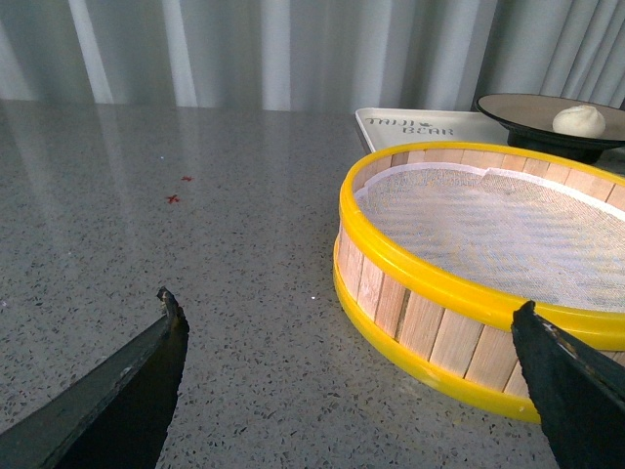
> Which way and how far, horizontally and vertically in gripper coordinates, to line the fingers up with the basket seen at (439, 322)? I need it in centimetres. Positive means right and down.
(5.1, 5.5)
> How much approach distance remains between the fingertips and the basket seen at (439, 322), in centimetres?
6.2
